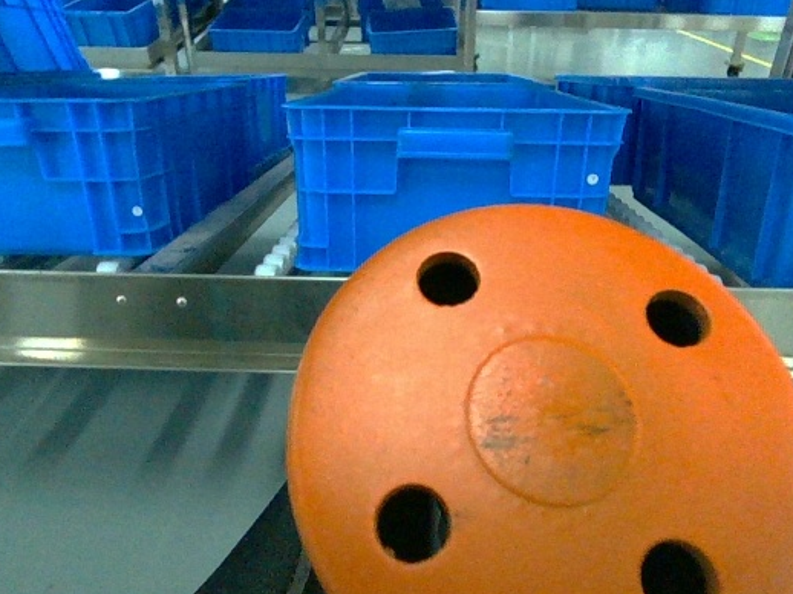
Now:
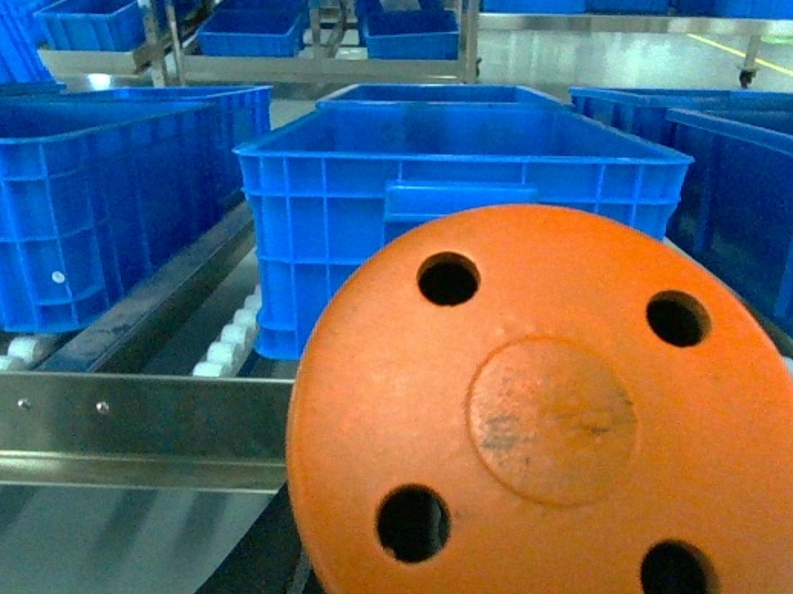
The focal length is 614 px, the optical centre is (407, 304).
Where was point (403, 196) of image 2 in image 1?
[411, 139]
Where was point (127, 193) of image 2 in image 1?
[183, 151]
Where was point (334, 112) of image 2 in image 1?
[349, 90]
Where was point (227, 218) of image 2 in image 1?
[256, 182]
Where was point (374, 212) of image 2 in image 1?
[389, 151]
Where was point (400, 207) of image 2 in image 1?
[409, 147]
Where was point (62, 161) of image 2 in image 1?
[142, 118]
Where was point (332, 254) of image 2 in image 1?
[357, 186]
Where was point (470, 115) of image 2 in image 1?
[465, 93]
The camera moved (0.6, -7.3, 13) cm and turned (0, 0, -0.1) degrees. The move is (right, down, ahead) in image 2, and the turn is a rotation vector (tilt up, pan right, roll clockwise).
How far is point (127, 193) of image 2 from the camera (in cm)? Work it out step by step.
Match in image 1: (183, 151)
Lens distortion: small
With the camera's turn undone = (183, 151) rotated by (0, 0, 0.1) degrees = (183, 151)
Disparity in x = 183 - 127 = 56 px
Pixels from centre = 183 - 407 = -224 px
Depth = (focal length * move right - pixels from centre * move ahead) / disparity = (614 * 0.6 - (-224) * 13) / 56 = (368.4 - (-2912)) / 56 = 3280.4 / 56 = 58.6 cm
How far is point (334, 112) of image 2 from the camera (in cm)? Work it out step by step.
Match in image 1: (349, 90)
Lens distortion: small
With the camera's turn undone = (349, 90) rotated by (0, 0, 0.1) degrees = (349, 90)
Disparity in y = 90 - 112 = -22 px
Pixels from centre = 90 - 304 = -214 px
Depth = (focal length * move down - pixels from centre * move ahead) / disparity = (614 * (-7.3) - (-214) * 13) / (-22) = (-4482.2 - (-2782)) / (-22) = -1700.2 / (-22) = 77.3 cm
